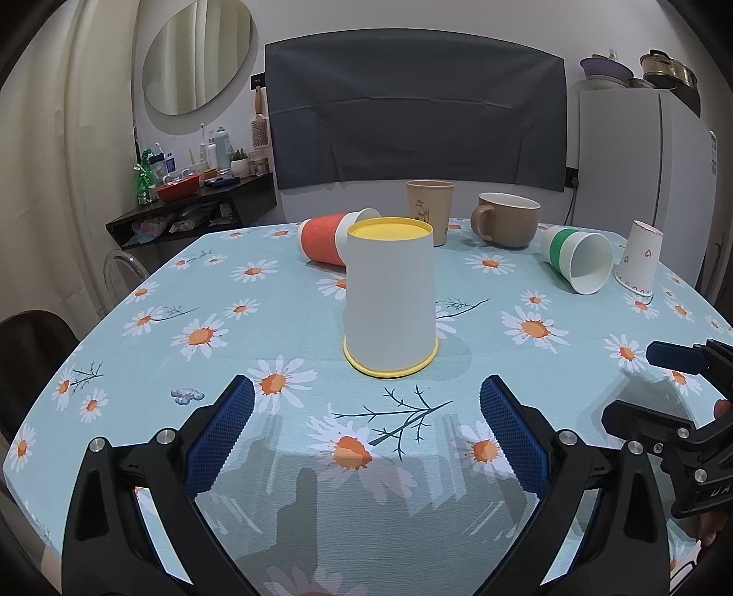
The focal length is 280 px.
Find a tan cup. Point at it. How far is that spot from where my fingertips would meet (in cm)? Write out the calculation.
Where the fingertips would meet: pixel (365, 372), depth ≈ 13.1 cm
Tan cup: pixel (430, 208), depth ≈ 35.0 cm
Ahead = object depth - fingertip depth = 35.0 - 13.1 = 21.9 cm
Right of the fingertips ≈ 8.5 cm
Down from the fingertips ≈ -15.2 cm
Total distance = √(ahead² + right² + down²) = √(21.9² + 8.5² + (-15.2)²) = 28.0 cm
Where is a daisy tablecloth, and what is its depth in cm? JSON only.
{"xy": [137, 366], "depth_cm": 18.6}
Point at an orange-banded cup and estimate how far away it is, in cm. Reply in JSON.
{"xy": [325, 238], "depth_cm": 30.1}
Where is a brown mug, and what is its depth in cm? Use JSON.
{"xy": [506, 220], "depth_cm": 34.3}
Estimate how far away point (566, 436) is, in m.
0.06
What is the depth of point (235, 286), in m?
0.31
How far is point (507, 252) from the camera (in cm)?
36.1
